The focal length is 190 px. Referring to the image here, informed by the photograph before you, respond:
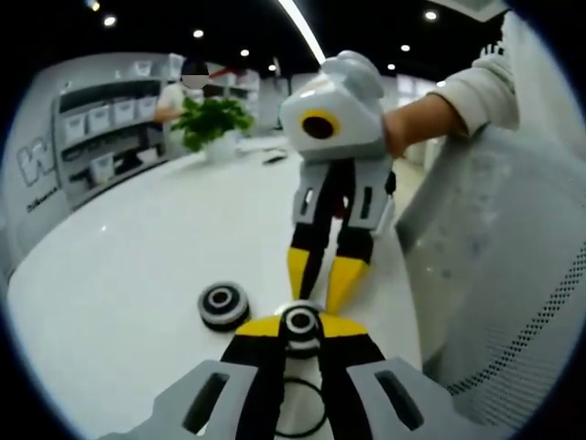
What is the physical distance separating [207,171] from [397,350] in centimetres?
69.0

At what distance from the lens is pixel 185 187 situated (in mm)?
470

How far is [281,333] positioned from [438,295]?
0.571ft

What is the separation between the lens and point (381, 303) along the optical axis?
15.0cm

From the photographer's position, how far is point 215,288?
14.6 centimetres

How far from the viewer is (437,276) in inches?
6.87

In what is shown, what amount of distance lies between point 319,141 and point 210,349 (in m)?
0.174

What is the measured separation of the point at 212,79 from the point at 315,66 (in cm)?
275.2

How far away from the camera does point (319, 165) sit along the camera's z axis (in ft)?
0.570

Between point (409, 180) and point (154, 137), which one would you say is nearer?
point (154, 137)

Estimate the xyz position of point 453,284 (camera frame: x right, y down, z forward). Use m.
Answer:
(0.164, 0.062, 0.149)

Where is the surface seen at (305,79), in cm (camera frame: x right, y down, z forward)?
(21.0, -377.7, 400.9)

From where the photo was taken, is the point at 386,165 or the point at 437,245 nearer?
the point at 386,165

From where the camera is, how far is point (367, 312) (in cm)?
14.4

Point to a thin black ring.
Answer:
(302, 410)

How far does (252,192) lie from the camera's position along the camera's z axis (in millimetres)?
397

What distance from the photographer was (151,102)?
139.7cm

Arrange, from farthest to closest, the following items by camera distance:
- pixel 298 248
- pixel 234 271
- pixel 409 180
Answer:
1. pixel 409 180
2. pixel 234 271
3. pixel 298 248
